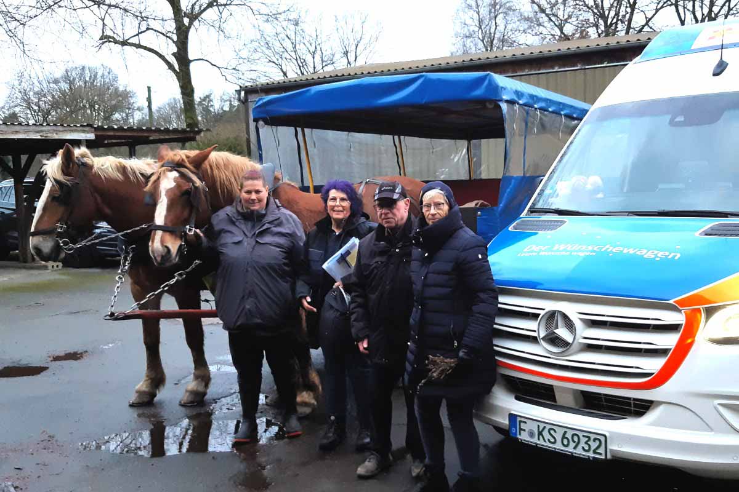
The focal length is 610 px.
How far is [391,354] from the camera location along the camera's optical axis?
3.38m

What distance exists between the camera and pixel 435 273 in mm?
3035

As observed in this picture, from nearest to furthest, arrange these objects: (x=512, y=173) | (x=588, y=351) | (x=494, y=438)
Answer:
(x=588, y=351) < (x=494, y=438) < (x=512, y=173)

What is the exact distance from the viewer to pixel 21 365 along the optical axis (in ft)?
21.0

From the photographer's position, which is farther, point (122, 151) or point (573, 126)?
point (122, 151)

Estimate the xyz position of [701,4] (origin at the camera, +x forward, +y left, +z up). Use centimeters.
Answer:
(2909, -1576, 1147)

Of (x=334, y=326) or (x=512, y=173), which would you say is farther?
(x=512, y=173)

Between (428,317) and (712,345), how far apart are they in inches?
48.3

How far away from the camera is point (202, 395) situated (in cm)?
502

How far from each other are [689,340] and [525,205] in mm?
3406

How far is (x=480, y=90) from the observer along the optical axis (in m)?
5.08

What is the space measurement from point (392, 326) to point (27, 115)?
3415 cm

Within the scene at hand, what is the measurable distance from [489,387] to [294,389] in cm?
182

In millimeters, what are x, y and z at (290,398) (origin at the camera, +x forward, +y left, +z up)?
(4348, 557, -1085)

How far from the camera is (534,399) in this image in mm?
2990

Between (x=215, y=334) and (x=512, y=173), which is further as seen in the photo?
(x=215, y=334)

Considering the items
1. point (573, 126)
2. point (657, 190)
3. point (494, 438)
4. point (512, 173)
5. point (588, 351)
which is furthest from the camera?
point (573, 126)

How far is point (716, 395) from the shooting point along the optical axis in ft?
7.98

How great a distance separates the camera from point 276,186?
16.4 feet

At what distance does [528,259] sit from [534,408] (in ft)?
2.44

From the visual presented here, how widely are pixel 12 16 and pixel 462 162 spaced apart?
29.9ft

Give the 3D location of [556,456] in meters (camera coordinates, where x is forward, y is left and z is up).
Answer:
(3.88, -1.18, -1.33)

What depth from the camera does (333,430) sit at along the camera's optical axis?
4.07m
